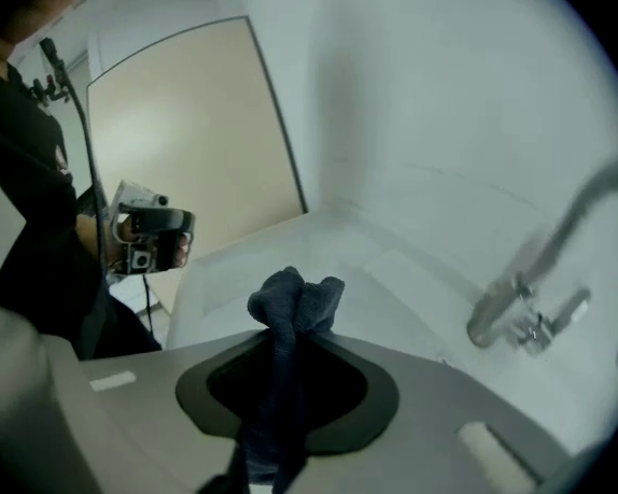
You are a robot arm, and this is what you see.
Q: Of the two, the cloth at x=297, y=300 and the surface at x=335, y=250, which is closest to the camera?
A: cloth at x=297, y=300
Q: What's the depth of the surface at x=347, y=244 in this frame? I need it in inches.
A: 14.8
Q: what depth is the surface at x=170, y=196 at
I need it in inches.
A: 22.5
